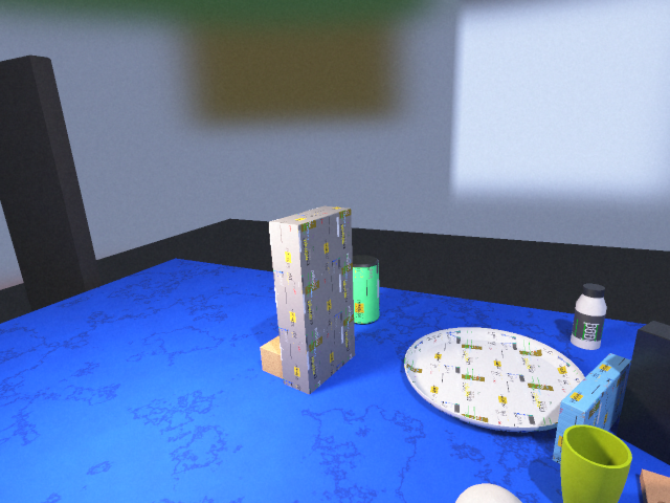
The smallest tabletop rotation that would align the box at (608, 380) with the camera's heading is 52 degrees.
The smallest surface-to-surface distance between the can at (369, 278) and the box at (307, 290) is 3.6 inches.
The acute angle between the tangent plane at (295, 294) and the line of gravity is 0 degrees.
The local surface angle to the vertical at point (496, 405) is 90 degrees.
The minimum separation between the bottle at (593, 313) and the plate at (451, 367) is 2.8 inches.
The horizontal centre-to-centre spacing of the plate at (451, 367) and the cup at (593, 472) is 8.3 inches.
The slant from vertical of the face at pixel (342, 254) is 0 degrees.
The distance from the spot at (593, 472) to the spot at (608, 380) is 5.5 inches.
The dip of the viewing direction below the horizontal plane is 17 degrees.
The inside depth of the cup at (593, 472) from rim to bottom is 2.9 inches.
